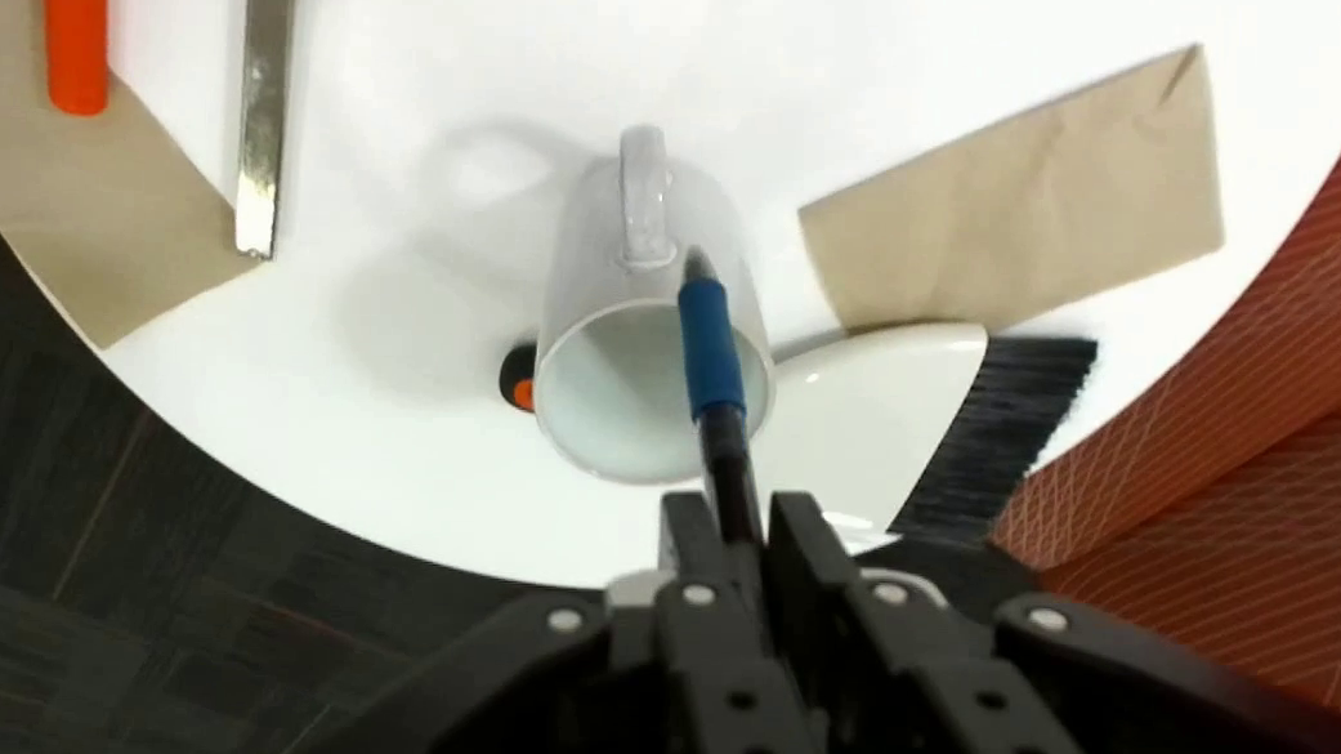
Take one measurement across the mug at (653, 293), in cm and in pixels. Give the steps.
Physical span ≈ 13.6 cm
Edge pixels: (653, 126), (653, 482)
Apparent span = 482 − 126 = 356 px
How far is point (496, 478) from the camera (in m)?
0.553
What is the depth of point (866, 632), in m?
0.120
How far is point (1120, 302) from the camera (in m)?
0.458
